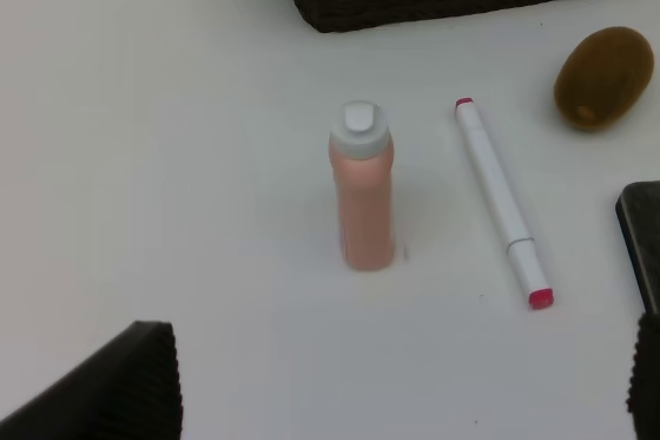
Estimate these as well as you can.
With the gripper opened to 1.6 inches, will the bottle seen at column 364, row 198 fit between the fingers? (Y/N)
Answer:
Y
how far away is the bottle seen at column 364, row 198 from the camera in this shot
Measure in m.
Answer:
0.373 metres
